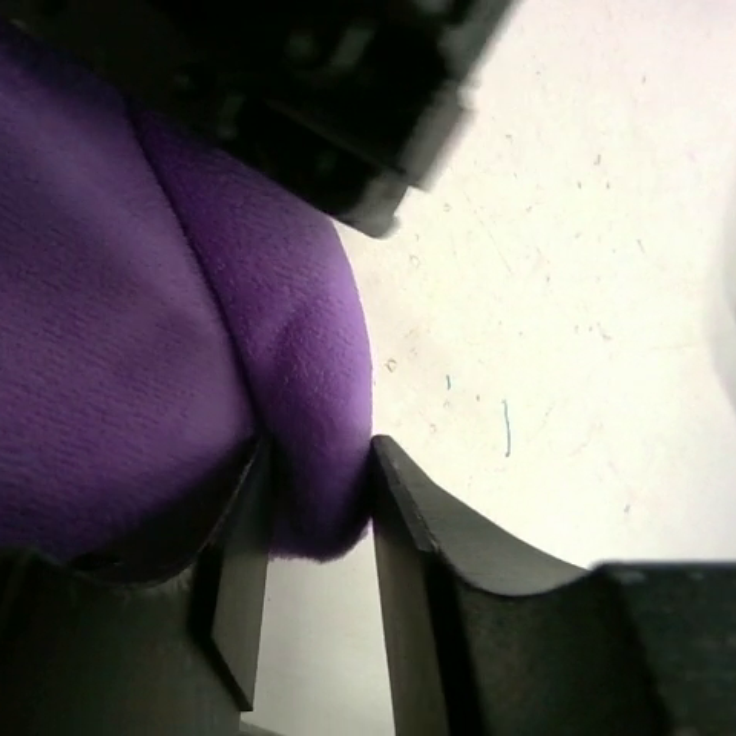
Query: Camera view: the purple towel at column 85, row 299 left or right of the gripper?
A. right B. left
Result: B
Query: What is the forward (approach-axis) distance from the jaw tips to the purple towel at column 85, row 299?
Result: 0.006 meters.
